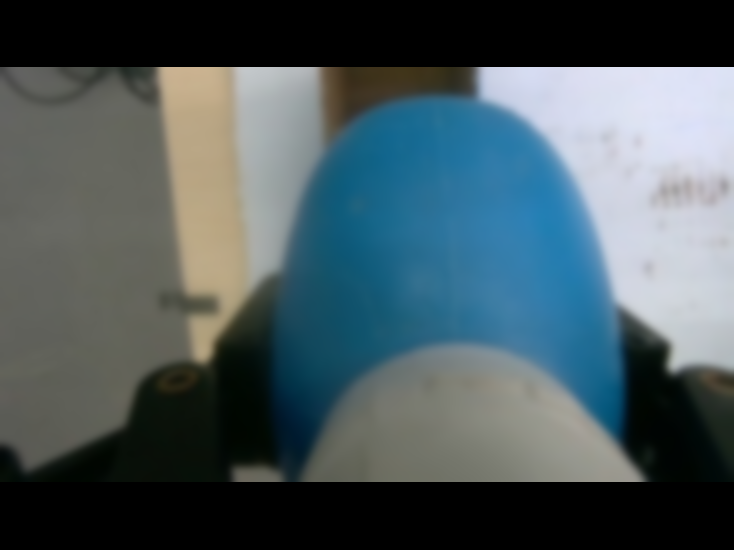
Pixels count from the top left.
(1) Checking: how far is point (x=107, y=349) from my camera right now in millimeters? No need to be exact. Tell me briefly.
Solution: It's roughly 1222 mm from the lens.
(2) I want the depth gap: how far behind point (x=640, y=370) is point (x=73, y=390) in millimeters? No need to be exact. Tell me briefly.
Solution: Around 1177 mm deeper.
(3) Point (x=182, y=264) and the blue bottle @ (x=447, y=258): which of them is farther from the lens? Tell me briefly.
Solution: Point (x=182, y=264) is more distant.
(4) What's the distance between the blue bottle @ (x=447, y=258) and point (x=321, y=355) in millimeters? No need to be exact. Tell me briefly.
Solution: Approximately 26 mm.
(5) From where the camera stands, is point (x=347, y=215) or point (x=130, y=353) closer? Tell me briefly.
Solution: Point (x=347, y=215) is closer.
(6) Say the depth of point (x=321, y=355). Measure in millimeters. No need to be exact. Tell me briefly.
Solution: It's 71 mm away.
